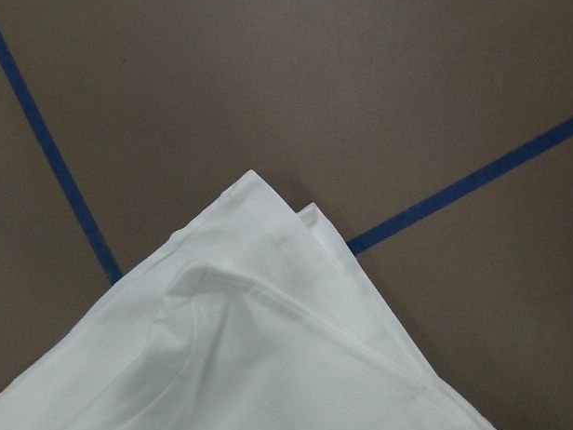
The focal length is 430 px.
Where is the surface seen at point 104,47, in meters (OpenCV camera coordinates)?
(-0.125, -0.116, 0.296)

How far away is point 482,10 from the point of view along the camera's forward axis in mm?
272

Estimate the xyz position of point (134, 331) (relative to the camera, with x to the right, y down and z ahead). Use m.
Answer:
(-0.097, 0.075, 0.276)

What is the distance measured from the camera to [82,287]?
0.285 m

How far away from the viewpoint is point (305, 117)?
10.96 inches

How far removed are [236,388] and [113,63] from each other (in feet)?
0.755

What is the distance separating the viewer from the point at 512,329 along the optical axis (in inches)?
10.09

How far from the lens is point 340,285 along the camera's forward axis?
0.263 metres

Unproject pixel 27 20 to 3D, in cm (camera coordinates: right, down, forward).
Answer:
(-18.4, -13.8, 30.3)

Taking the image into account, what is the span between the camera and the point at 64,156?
293 mm

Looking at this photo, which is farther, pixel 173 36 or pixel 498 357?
pixel 173 36

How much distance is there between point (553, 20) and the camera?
26.7 cm

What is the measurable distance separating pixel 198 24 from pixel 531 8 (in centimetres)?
21.5

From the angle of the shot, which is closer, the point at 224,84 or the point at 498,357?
the point at 498,357

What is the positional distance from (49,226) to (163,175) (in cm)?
8.5

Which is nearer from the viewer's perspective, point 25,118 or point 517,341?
point 517,341

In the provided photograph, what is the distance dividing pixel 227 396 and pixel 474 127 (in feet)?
0.745

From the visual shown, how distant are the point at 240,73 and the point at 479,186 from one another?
0.169 m

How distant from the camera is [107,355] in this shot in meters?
0.277

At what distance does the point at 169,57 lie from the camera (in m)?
0.291

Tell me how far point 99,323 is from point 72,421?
0.063m
